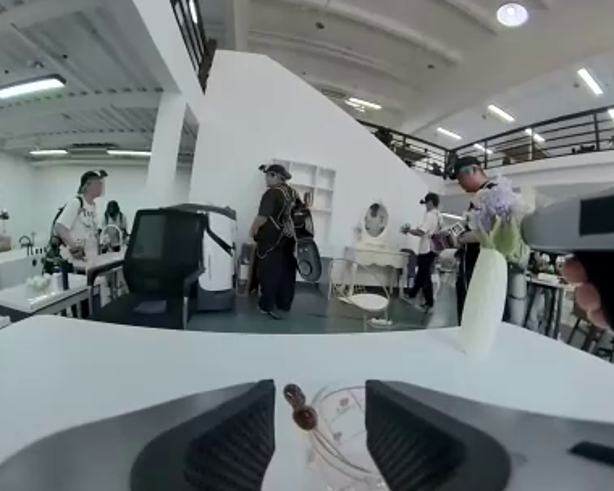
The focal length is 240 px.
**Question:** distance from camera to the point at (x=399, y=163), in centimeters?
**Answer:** Maybe 421.1 cm.

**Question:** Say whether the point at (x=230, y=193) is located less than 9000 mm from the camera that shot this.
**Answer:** yes

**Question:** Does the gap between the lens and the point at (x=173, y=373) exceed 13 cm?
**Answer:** yes

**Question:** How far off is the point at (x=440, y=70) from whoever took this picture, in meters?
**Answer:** The camera is 5.914 m from the point at (x=440, y=70).

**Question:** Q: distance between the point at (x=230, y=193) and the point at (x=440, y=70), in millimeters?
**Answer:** Just about 7187 mm.

